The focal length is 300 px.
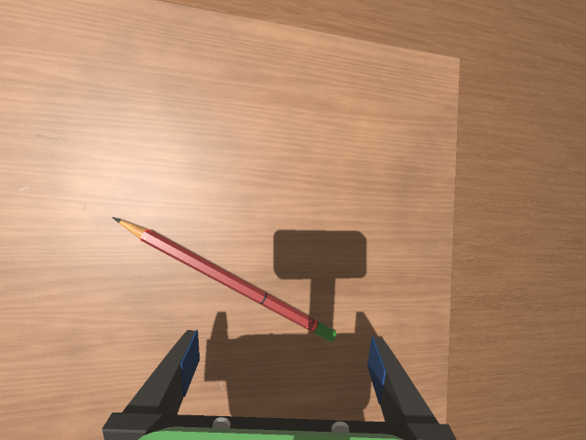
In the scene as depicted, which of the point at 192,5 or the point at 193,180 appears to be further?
the point at 192,5

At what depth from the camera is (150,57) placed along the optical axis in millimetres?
168

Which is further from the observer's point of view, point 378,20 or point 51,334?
point 378,20

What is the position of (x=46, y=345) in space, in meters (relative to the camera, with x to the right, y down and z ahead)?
(-0.129, 0.066, 0.157)

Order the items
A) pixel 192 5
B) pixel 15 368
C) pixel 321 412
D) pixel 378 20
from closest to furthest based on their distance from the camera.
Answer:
pixel 15 368 → pixel 321 412 → pixel 192 5 → pixel 378 20

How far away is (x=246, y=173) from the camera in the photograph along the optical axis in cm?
18.0

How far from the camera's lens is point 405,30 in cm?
95.1

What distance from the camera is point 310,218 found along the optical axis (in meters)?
0.189

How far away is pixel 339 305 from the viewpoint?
0.193 m

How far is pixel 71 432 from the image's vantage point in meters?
0.159

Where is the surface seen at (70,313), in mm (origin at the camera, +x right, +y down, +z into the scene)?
(-118, 50, 159)

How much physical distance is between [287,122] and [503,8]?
1.309 meters

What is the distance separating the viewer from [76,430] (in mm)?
160

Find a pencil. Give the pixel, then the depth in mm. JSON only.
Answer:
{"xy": [229, 280], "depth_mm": 171}

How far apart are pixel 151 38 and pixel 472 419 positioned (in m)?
1.338

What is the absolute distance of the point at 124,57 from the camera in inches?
6.48

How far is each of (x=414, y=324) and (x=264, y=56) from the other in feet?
0.657

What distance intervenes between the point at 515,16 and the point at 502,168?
539 mm
